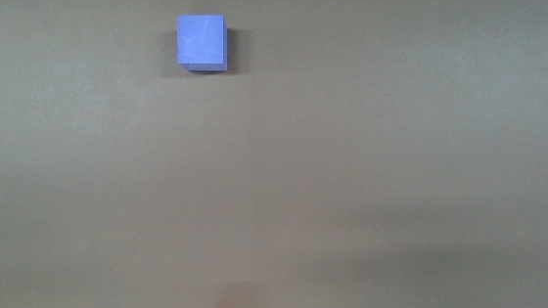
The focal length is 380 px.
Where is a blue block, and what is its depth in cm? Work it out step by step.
Location: (203, 48)
Endpoints: (202, 15), (202, 70)
Apparent span = 70 - 15 = 55 px
Actual span: about 6.9 cm
Distance from the camera = focal length * actual span / apparent span = 380 * 6.9 / 55 = 47.7 cm
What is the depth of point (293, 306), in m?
0.60
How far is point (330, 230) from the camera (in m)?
0.58
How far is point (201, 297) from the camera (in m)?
0.61
